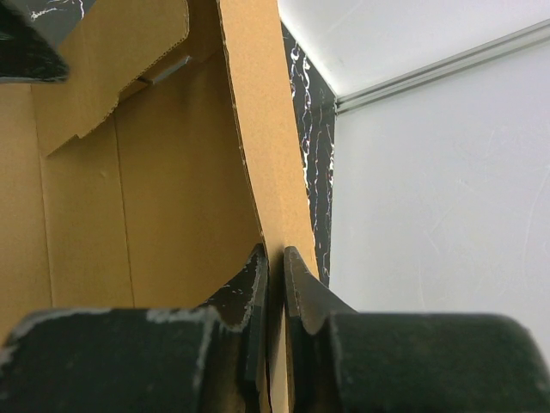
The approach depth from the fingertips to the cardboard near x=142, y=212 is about 0.064 m.
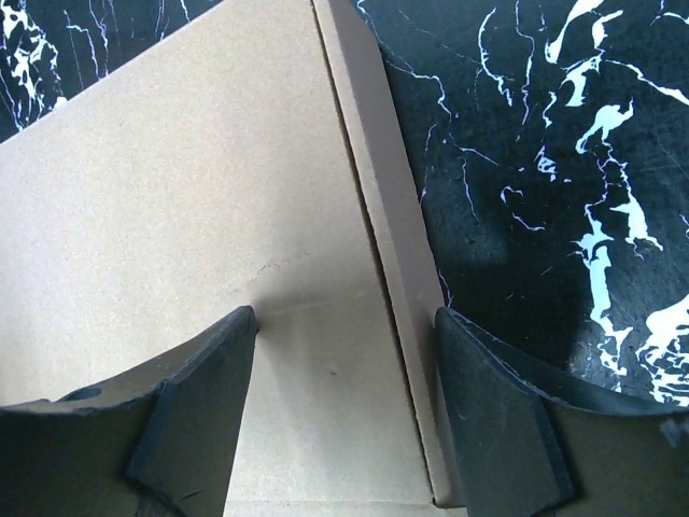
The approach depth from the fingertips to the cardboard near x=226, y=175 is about 0.041 m.
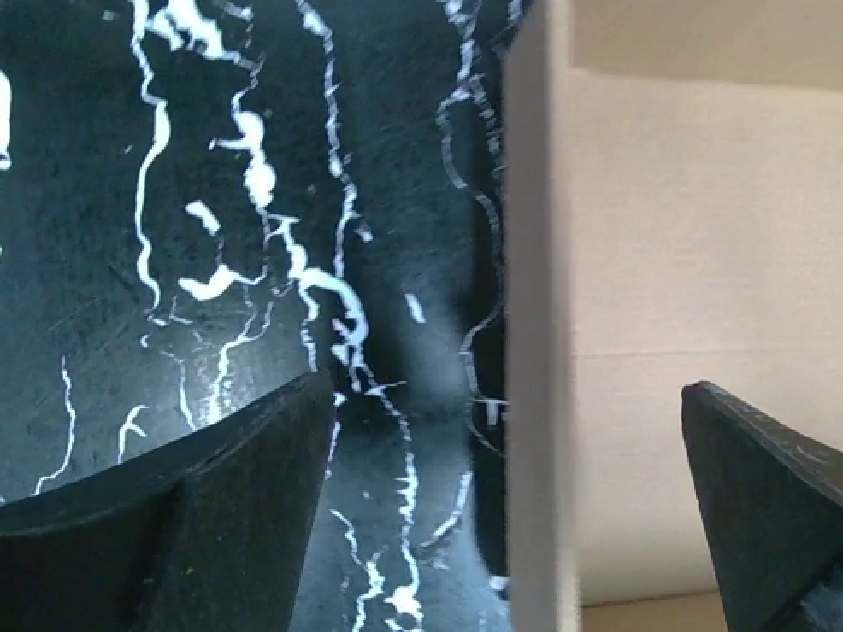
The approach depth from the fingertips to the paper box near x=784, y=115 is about 0.123 m.
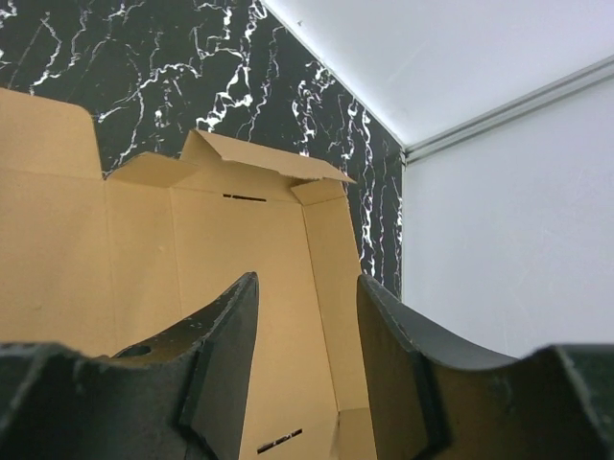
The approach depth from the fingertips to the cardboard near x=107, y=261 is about 0.096 m.
